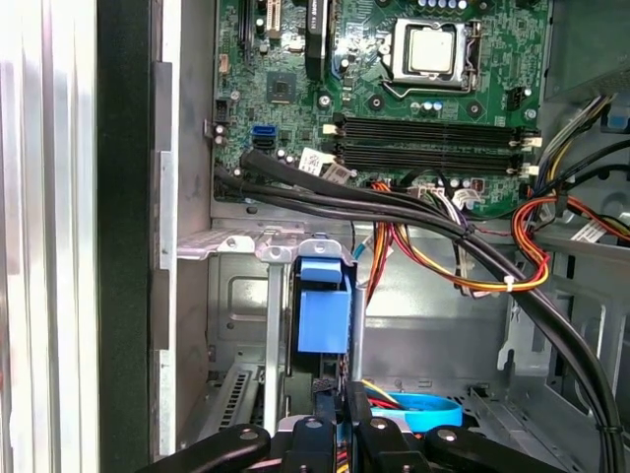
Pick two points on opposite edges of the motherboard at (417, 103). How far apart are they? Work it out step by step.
Actual span ≈ 24.6 cm
Endpoints: (215, 95), (538, 108)
Span in pixels = √((538 − 215)² + (108 − 95)²) = 323 px
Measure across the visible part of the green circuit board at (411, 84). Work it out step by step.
Actual span ≈ 24.5 cm
Endpoints: (217, 84), (539, 84)
Span in pixels = 539 − 217 = 322 px
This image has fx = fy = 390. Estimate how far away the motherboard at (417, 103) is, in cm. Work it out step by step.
Distance from the camera = focal length × actual span / span in pixels = 390 × 24.6 / 323 = 29.7 cm
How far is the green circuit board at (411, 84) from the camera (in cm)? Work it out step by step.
Distance from the camera = focal length × actual span / span in pixels = 390 × 24.5 / 322 = 29.7 cm
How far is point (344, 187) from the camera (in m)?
0.228
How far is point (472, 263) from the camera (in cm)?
25.7
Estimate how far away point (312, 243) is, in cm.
15.9
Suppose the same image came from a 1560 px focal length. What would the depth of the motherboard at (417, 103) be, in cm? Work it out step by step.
Distance from the camera = focal length × actual span / span in pixels = 1560 × 24.6 / 323 = 118.8 cm
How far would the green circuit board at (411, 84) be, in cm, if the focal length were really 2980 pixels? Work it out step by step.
Distance from the camera = focal length × actual span / span in pixels = 2980 × 24.5 / 322 = 226.7 cm
